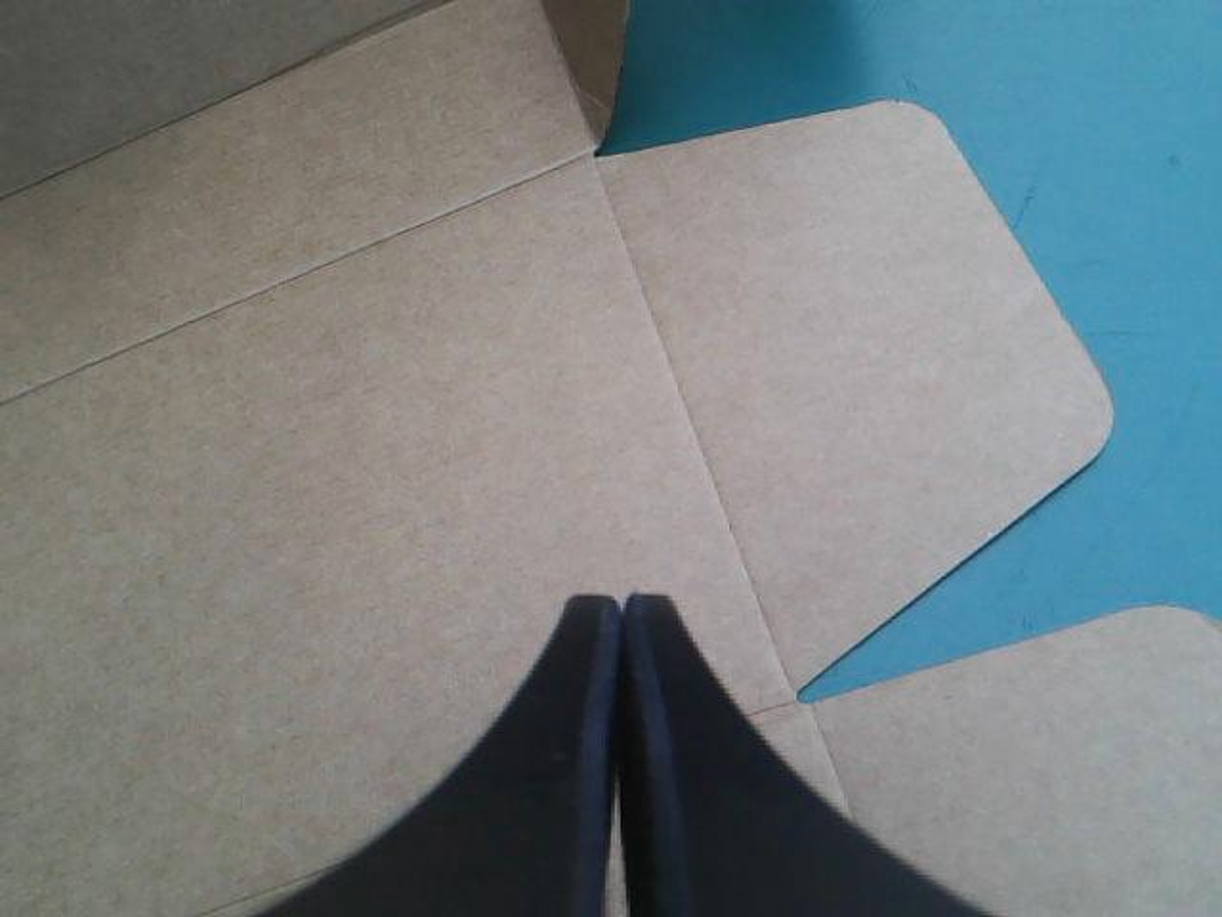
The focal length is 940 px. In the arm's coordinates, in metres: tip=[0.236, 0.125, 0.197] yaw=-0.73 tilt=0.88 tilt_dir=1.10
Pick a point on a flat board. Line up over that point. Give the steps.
Flat board: pixel (382, 383)
Going straight down, the gripper lands at: (754, 771)
Gap right in the image: about -0.110 m
Gap up in the image: about 0.116 m
Image right, in the arm's axes = (cos(yaw), sin(yaw)) = (cos(-0.73), sin(-0.73)) = (0.745, -0.667)
Image up, in the arm's axes = (-sin(yaw), cos(yaw)) = (0.667, 0.745)
Move = gap right * image right + gap up * image up = -0.110 * (0.745, -0.667) + 0.116 * (0.667, 0.745) = (-0.005, 0.160) m
Target = tip + move = (0.236, 0.125) + (-0.005, 0.160) = (0.231, 0.285) m
Distance to move = sqrt((-0.005)^2 + 0.160^2) = 0.160 m
Already lined up (within 0.02 m)? 0.160 >= 0.02, so no
